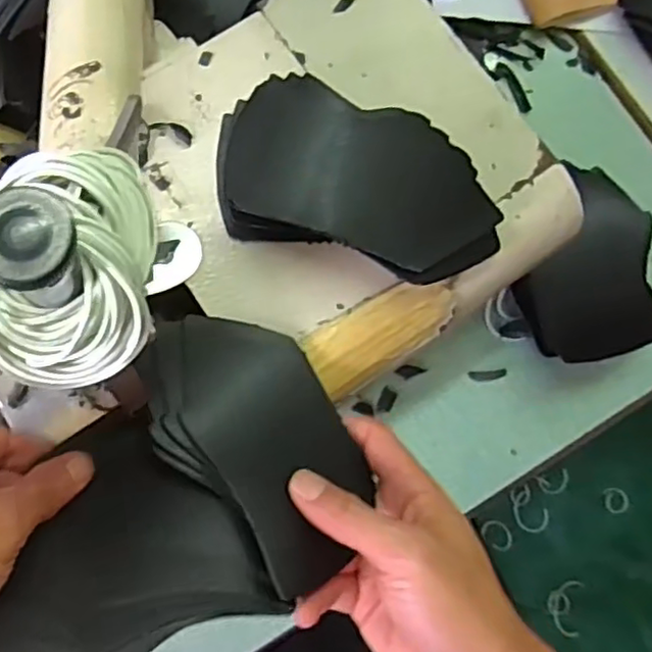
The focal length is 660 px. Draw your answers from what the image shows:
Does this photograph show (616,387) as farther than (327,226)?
Yes

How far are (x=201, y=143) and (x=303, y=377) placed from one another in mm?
145

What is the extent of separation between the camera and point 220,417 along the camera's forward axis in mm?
330

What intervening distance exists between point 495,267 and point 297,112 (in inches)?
5.64

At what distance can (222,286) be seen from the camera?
360mm

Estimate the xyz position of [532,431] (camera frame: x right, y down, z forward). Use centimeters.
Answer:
(14.5, 7.6, 55.1)

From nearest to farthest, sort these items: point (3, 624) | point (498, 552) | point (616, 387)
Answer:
1. point (3, 624)
2. point (616, 387)
3. point (498, 552)

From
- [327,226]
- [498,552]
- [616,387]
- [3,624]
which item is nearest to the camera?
[3,624]

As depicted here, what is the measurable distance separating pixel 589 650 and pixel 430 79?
1343mm

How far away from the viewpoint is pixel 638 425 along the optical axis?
5.154 feet

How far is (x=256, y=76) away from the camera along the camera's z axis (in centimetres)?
38.0

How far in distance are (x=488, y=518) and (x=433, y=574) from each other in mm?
1152

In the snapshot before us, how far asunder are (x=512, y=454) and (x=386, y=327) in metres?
0.216

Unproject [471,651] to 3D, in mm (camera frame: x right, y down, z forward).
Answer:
(54, 131, 297)

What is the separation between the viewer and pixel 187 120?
369 millimetres

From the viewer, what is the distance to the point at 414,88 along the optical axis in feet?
1.322

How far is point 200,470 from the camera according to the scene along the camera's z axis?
1.046 ft

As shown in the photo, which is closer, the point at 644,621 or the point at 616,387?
the point at 616,387

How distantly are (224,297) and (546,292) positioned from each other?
0.841 feet

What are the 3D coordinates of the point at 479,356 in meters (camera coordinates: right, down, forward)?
(0.109, 0.021, 0.551)

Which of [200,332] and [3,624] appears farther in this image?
[200,332]

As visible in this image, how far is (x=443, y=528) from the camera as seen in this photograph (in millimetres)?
319

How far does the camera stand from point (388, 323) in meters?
0.379
